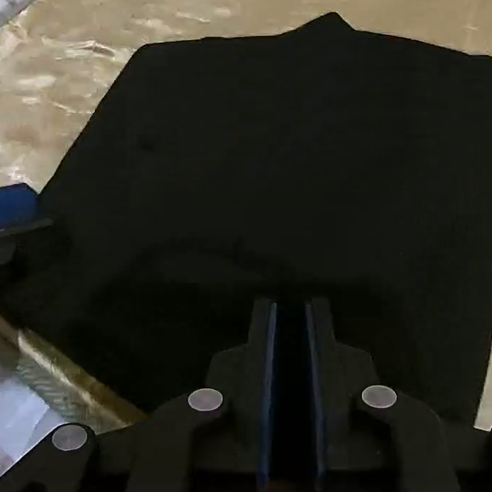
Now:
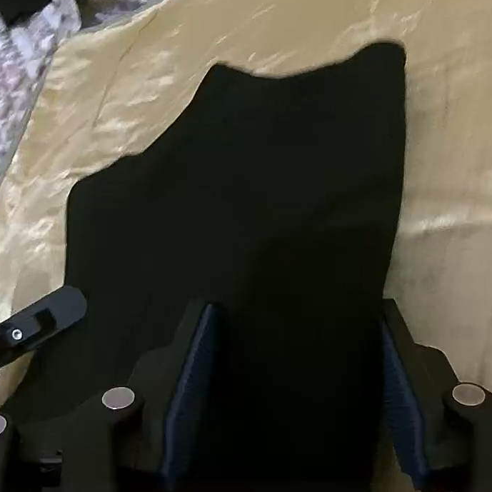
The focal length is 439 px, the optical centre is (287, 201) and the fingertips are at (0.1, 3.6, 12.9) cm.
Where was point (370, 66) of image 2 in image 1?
[480, 69]
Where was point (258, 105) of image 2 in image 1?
[376, 58]
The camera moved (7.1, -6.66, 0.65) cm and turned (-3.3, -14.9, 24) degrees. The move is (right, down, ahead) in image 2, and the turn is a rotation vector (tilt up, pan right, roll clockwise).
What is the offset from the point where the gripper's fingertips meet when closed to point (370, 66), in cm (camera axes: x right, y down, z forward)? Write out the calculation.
In image 1: (480, 69)
Lens distortion: too large to triangulate
Depth ≈ 15.8 cm
Right of the camera ≈ 3.1 cm
Down from the camera ≈ -5.1 cm
Offset = (right, down, depth) - fingertips = (3.1, -5.1, 15.8) - (0.1, 3.6, 12.9) = (3.0, -8.7, 2.9) cm
Between the fingers? no
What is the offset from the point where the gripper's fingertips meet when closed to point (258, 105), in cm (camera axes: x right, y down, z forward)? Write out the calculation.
In image 1: (376, 58)
Lens distortion: small
Without the rotation = (376, 58) rotated by (3.3, 14.9, -24) degrees = (423, -33)
Disparity in x = 423 - 258 = 165 px
Pixels from centre = 423 - 287 = 136 px
Depth = (focal length * move right - pixels from centre * move ahead) / disparity = (439 * 7.1 - 136 * 0.65) / 165 = (3116.9 - 88.4) / 165 = 3028.5 / 165 = 18.4 cm
Right of the camera = (x - centre x) * depth / focal length = (258 - 287) * 18.4 / 439 = -1.2 cm
Down from the camera = (y - centre y) * depth / focal length = (105 - 201) * 18.4 / 439 = -4.0 cm
Offset = (right, down, depth) - fingertips = (-1.2, -4.0, 18.4) - (0.1, 3.6, 12.9) = (-1.3, -7.6, 5.5) cm
Between the fingers? no
